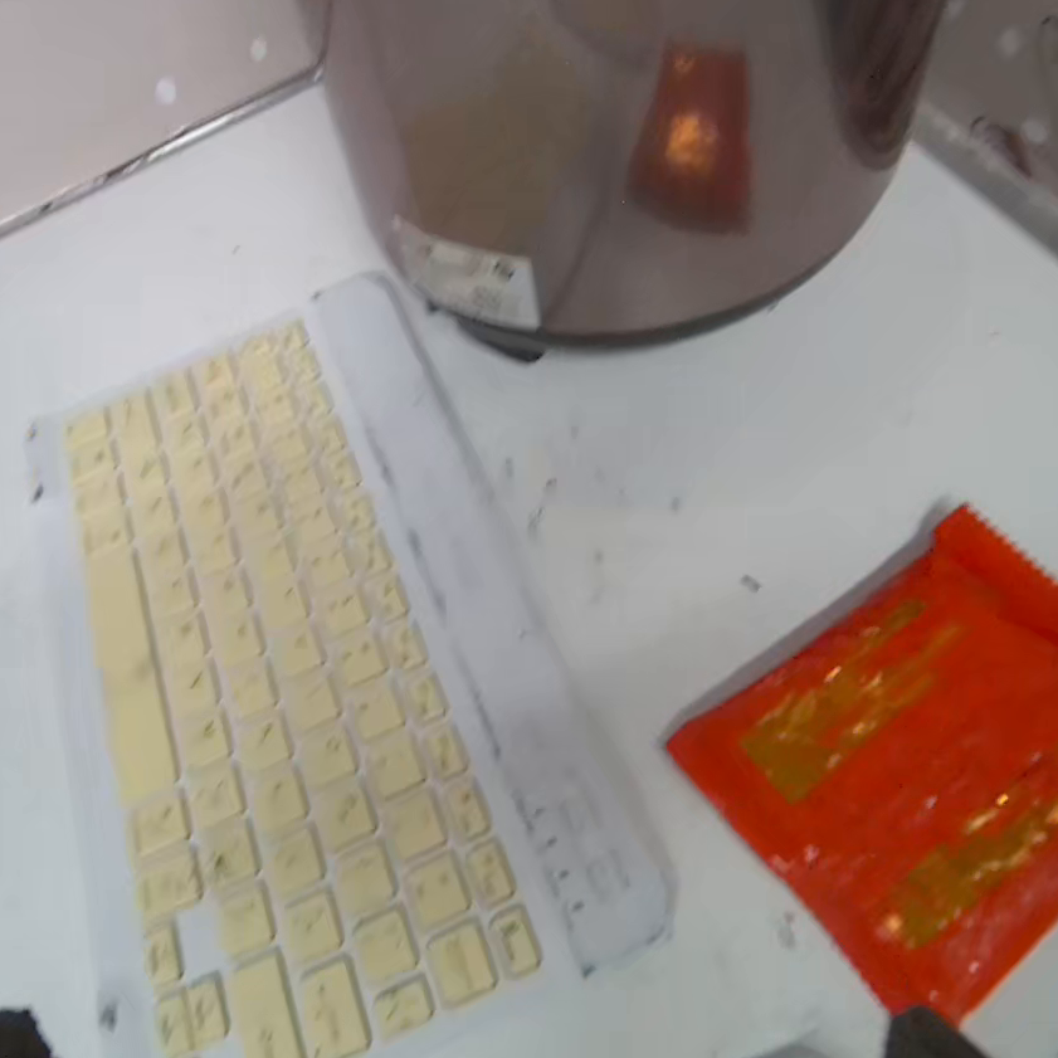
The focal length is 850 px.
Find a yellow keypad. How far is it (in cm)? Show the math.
Location: (293, 757)
Edge pixels: (114, 772), (432, 669)
Size in the image = sqrt((432 - 114)**2 + (772 - 669)**2) = 334 px
Real size ~ 10.2 cm
Depth = focal length * real size / size in the image = 850 * 10.2 / 334 = 26.0 cm
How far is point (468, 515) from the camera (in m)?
0.280
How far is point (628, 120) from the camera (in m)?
0.211
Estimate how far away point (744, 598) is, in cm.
25.3
